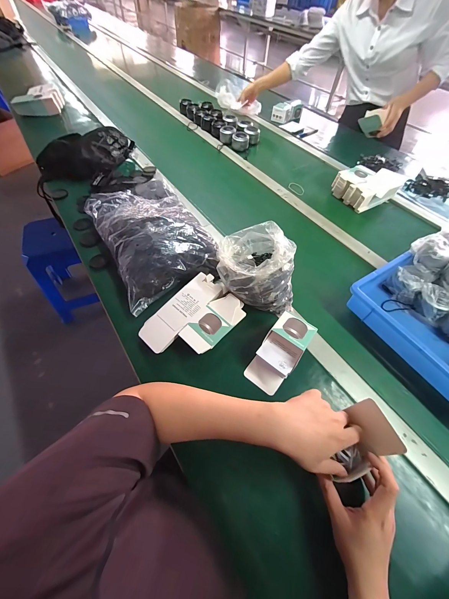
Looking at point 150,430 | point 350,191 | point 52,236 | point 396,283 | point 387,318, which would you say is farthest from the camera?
point 52,236

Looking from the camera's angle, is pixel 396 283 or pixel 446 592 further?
pixel 396 283

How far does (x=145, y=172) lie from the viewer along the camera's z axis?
954 mm

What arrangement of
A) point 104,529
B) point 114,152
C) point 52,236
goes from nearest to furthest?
1. point 104,529
2. point 114,152
3. point 52,236

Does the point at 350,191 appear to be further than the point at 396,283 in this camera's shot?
Yes

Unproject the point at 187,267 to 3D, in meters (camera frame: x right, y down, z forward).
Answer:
(-0.092, -0.082, 0.616)

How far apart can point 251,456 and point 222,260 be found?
383mm

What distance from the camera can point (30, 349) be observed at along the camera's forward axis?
1324mm

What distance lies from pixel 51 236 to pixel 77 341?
605 millimetres

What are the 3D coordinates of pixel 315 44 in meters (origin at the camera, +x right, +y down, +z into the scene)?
(0.414, -1.161, 1.112)

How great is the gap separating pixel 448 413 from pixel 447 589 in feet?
0.913

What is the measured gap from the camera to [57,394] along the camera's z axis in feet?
4.476

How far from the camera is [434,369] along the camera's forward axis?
19.14 inches

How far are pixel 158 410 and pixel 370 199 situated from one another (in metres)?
0.924

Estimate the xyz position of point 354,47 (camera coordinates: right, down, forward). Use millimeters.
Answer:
(560, -1079, 1048)

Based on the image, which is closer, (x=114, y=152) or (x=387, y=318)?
(x=387, y=318)

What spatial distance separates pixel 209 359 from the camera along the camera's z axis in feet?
1.755

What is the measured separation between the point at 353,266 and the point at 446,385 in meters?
0.368

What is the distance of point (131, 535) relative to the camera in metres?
0.198

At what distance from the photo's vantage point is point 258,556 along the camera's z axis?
0.366 metres

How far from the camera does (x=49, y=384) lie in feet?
4.387

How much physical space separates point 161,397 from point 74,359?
4.330 feet

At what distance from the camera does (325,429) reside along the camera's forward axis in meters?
0.346
